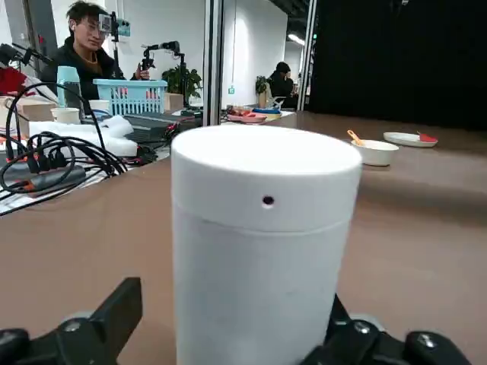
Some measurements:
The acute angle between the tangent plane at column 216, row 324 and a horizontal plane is 89 deg.
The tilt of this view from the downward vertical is 70 deg.
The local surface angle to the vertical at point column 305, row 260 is 1 deg.
